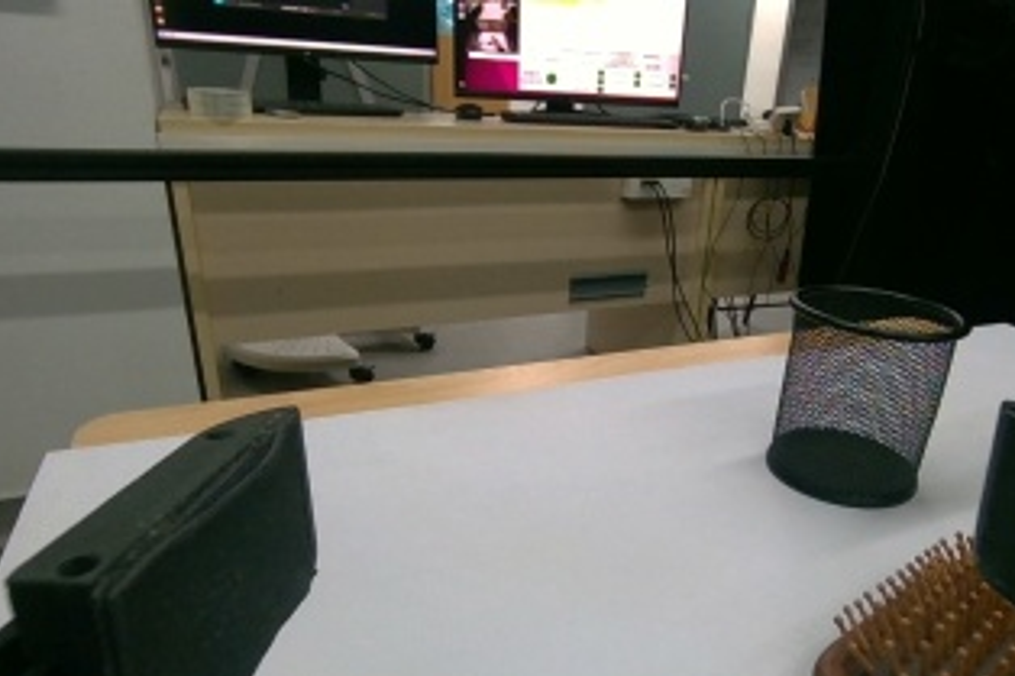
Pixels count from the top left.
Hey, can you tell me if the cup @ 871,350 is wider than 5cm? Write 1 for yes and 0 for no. 1
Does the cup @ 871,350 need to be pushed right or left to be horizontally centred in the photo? left
